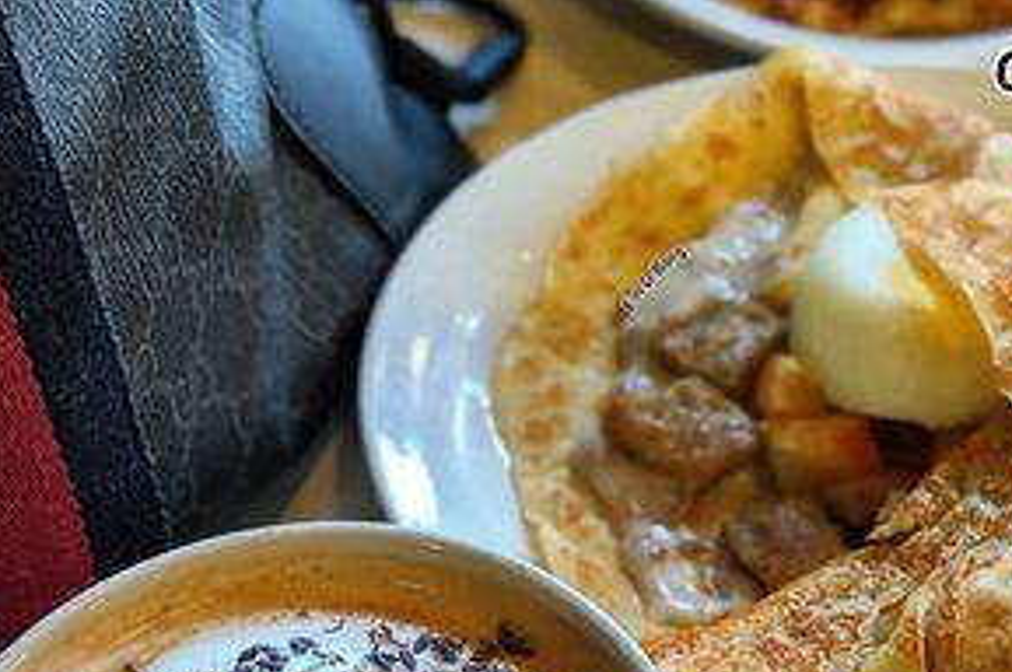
(1) How far back from the lens is the diced potato at pixel (821, 453)?
Solution: 57.5 cm
(2) how long the diced potato at pixel (821, 453) is?
Solution: 2.0 cm
